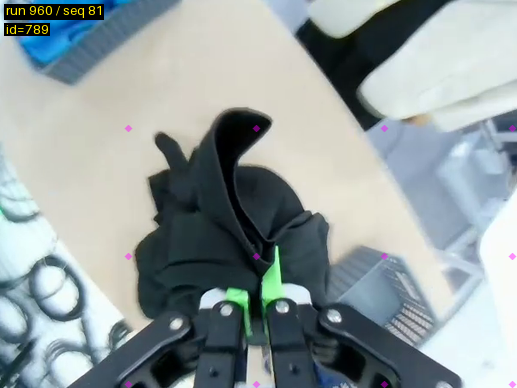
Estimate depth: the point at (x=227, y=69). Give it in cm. It's 54.6 centimeters away.
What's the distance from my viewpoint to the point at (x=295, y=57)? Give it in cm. Somewhere near 56.0 centimeters.
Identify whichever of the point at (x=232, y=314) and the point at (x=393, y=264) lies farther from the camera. The more distant is the point at (x=393, y=264).
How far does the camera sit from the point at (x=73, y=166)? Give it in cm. That's 52.6 centimeters.
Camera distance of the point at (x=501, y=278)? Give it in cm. Its depth is about 68.9 centimeters.
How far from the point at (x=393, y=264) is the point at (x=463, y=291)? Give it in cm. Straight line: 169.1 centimeters.
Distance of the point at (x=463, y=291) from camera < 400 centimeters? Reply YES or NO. YES
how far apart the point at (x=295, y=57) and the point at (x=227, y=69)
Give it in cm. I'd say 13.3 centimeters.
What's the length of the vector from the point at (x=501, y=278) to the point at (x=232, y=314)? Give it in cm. Just about 93.6 centimeters.
